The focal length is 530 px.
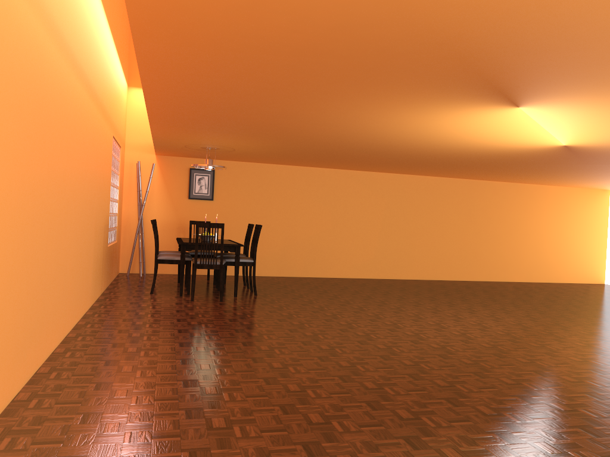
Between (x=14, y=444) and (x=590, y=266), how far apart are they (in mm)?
9857

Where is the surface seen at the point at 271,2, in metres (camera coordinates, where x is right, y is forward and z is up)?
(-0.13, 2.09, 0.90)

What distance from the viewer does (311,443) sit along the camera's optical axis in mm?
2032

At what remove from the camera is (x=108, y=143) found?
5.45 m

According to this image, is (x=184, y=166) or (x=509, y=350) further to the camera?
(x=184, y=166)

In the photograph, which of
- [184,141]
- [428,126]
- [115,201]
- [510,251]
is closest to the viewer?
[428,126]

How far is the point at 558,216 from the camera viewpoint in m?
9.36

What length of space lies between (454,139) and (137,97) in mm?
4663

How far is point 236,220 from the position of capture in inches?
312

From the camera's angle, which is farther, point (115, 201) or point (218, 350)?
point (115, 201)

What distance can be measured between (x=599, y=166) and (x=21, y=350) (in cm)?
647

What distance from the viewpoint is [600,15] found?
81.2 inches

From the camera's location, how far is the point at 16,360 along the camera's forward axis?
93.9 inches

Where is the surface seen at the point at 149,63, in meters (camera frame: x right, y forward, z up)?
(-0.89, 3.02, 0.94)

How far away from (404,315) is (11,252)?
12.1ft

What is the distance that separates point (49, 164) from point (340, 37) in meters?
1.68

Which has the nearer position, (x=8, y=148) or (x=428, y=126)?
(x=8, y=148)

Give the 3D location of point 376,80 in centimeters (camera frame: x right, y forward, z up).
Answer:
(42, 313, 88)

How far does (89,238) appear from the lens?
4429 mm

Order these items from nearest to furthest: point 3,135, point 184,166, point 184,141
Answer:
1. point 3,135
2. point 184,141
3. point 184,166

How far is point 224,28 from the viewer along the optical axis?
7.90 feet

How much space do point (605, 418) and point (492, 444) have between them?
76 cm

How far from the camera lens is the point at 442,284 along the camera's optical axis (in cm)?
811
